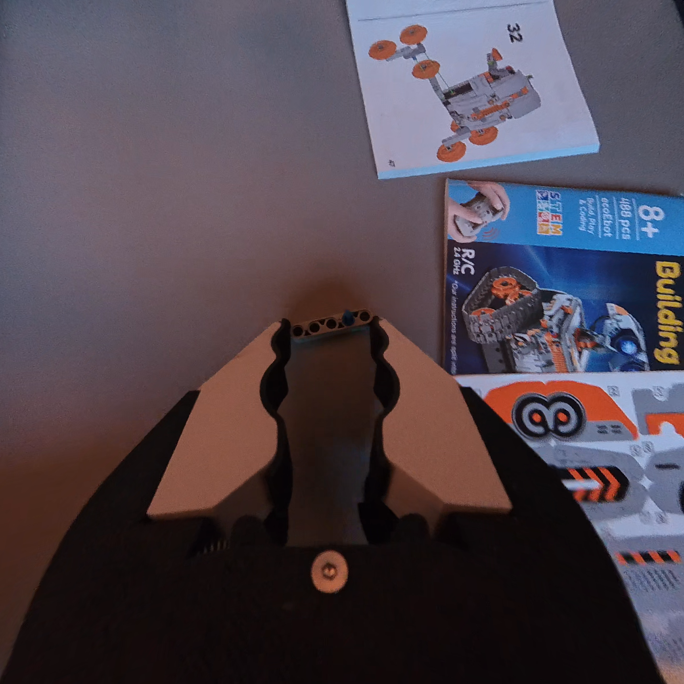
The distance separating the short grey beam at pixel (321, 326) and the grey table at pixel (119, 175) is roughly 14 centimeters.
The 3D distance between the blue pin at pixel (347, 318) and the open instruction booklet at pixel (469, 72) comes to 17 centimeters.
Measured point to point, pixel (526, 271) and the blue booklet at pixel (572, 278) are 2 centimeters apart.
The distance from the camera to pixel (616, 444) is 15 centimeters.
